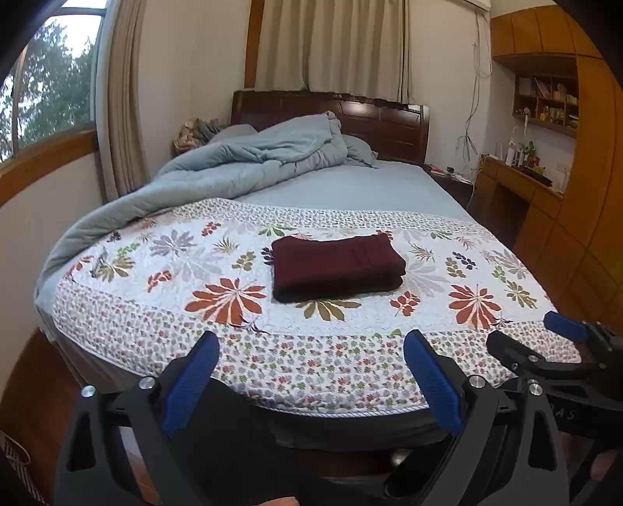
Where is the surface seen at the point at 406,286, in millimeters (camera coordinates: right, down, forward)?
(240, 52, 572)

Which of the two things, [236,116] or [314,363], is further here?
[236,116]

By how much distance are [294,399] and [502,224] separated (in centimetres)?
258.6

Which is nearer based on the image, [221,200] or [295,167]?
[221,200]

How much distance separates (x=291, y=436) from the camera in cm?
46.3

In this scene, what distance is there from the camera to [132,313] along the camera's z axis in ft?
1.39

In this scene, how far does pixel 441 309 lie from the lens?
1.660 ft

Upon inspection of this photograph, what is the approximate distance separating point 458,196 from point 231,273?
2147 millimetres

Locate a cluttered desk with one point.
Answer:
(526,179)

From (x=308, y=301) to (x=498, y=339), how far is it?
420 mm

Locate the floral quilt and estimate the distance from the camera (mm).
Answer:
(164, 273), 540 mm

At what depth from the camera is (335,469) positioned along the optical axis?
561mm

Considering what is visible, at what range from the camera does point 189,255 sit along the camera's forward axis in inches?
24.88

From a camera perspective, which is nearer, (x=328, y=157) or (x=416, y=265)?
(x=416, y=265)

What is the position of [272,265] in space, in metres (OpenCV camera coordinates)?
(-0.103, -0.002, 0.632)

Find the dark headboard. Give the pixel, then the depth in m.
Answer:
(382, 121), 1.785 m

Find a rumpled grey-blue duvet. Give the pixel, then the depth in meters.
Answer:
[249,164], 1.195 meters

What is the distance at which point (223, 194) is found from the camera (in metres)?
0.97

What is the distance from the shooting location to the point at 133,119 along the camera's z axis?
3.336 ft

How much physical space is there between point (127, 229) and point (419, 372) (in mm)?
983

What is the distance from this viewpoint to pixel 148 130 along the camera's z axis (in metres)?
1.31
